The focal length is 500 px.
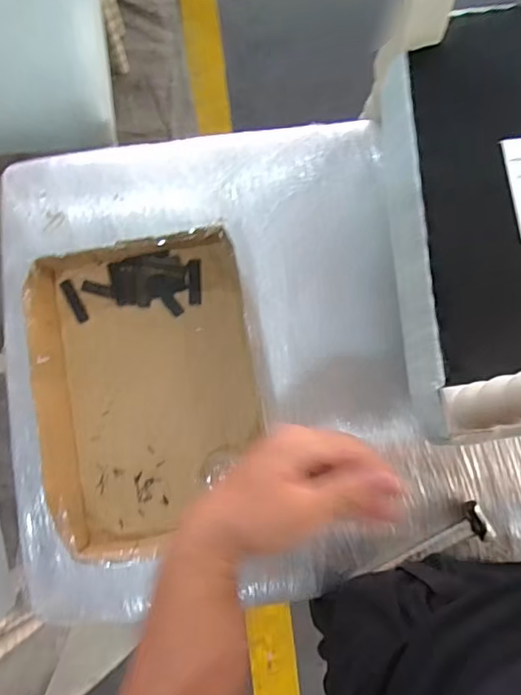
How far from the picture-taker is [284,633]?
1272mm

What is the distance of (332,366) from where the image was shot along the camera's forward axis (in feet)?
2.063

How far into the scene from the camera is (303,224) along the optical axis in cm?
65.5

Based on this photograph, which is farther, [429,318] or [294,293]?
[294,293]

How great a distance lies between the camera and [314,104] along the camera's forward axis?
1.726 meters

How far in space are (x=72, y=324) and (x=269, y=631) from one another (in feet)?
3.384

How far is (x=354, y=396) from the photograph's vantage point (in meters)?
0.624

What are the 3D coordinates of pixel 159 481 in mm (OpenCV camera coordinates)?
(-121, 160, 602)

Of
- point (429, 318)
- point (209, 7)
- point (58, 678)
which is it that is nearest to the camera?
point (429, 318)

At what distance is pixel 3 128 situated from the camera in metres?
0.952

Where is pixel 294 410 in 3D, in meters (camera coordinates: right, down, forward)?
(0.041, 0.078, 0.620)

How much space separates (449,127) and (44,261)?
1.548ft

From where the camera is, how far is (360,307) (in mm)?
634

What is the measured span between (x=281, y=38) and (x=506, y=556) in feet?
5.183

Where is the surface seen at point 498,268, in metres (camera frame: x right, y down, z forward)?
(0.244, -0.081, 0.517)

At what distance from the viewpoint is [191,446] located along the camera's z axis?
1.995 feet

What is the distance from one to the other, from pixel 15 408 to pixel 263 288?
0.346 meters

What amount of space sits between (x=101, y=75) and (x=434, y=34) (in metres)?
0.668

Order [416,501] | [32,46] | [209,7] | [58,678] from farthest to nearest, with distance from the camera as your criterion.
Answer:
[209,7] > [58,678] > [32,46] > [416,501]

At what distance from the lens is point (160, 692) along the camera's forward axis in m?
0.314

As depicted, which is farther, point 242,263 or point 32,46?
point 32,46

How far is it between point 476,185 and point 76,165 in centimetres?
48.9

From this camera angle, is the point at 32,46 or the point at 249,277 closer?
the point at 249,277
